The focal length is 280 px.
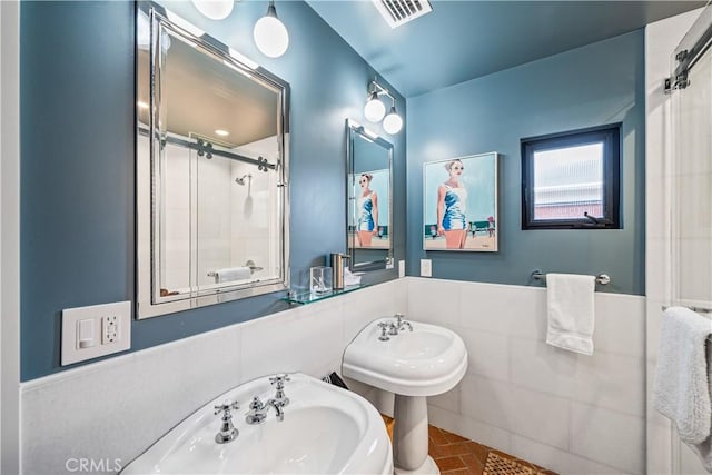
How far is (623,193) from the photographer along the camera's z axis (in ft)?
4.74

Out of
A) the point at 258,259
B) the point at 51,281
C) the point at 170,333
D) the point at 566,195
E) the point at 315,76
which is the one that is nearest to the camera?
the point at 51,281

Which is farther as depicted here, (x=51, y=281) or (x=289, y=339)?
(x=289, y=339)

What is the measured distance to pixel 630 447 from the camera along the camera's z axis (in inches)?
55.6

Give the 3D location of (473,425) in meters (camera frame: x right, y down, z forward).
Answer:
(0.75, 1.20, 1.80)

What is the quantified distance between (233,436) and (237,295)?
41cm

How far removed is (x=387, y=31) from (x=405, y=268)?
4.76 feet

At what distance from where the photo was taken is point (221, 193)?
96cm

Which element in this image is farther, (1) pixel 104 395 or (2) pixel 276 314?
(2) pixel 276 314

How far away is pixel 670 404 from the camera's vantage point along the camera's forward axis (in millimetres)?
1020

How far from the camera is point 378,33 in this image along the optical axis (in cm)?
146

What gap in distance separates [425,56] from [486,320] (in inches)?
64.3

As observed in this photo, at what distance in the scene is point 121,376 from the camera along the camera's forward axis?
70cm

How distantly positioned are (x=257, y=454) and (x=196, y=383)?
0.27m

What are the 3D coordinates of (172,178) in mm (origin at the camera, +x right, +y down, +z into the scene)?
(-532, -172, 824)

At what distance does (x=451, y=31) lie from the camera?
1437 mm

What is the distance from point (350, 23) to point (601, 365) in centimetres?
216

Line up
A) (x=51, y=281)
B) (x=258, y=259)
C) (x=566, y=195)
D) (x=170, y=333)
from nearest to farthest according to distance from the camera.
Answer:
(x=51, y=281)
(x=170, y=333)
(x=258, y=259)
(x=566, y=195)

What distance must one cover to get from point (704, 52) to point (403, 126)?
56.2 inches

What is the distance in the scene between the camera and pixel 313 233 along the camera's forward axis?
1326 millimetres

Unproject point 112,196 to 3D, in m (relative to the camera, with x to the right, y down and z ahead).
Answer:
(-0.60, -0.10, 0.70)

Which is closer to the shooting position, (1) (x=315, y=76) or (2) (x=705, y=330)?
(2) (x=705, y=330)

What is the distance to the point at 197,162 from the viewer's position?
0.90 m
